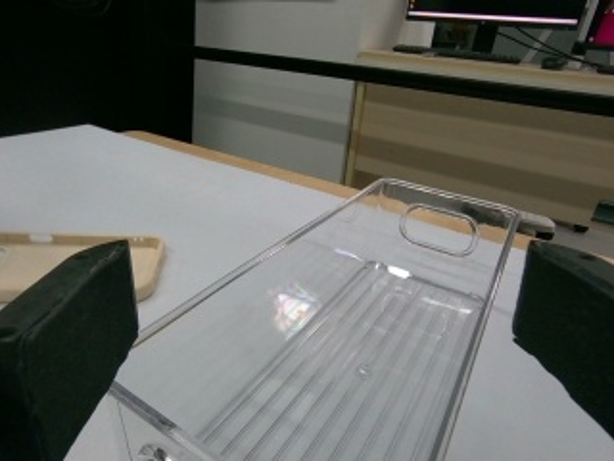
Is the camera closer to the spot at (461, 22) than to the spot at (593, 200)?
no
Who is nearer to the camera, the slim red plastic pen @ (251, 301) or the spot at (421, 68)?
slim red plastic pen not found
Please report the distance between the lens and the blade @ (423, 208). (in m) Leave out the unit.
no blade in this image
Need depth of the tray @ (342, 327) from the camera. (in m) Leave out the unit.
0.27
